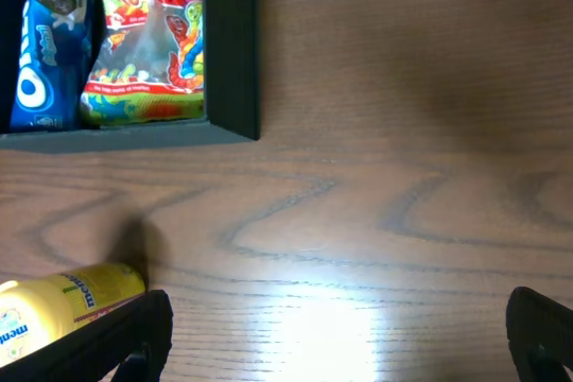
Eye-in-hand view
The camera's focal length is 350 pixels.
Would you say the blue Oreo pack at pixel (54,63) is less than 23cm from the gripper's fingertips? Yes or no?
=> no
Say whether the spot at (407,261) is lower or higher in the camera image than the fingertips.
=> higher
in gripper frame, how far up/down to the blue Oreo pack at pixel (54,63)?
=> 5.1cm up
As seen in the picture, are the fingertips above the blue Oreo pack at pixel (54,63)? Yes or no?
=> no
